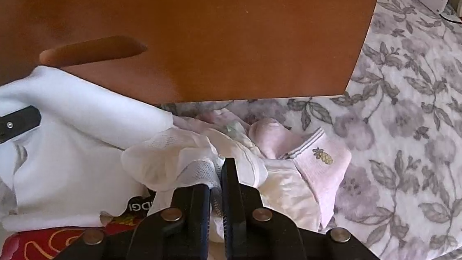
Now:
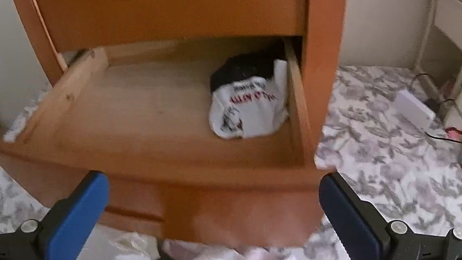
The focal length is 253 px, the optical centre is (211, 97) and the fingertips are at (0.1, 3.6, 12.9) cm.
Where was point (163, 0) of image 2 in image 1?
out of view
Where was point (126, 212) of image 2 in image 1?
[90, 54]
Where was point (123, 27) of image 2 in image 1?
out of view
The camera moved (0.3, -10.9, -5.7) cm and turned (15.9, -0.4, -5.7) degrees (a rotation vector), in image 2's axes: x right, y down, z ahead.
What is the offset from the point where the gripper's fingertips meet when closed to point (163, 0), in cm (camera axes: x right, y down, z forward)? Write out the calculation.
Same point in image 1: out of view, so can't triangulate
Depth ≈ 28.9 cm
Right of the camera ≈ -5.9 cm
Down from the camera ≈ -11.8 cm
Offset = (right, down, depth) - fingertips = (-5.9, -11.8, 28.9) - (0.1, 3.6, 12.9) = (-6.0, -15.4, 16.0) cm
Is that point where the fingertips would close? no
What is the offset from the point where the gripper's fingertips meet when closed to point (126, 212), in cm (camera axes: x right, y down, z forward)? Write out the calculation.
Same point in image 1: (90, 54)
Lens distortion: too large to triangulate
Depth ≈ 23.3 cm
Right of the camera ≈ -8.8 cm
Down from the camera ≈ 11.9 cm
Offset = (right, down, depth) - fingertips = (-8.8, 11.9, 23.3) - (0.1, 3.6, 12.9) = (-8.9, 8.3, 10.4) cm
Is that point where the fingertips would close? no
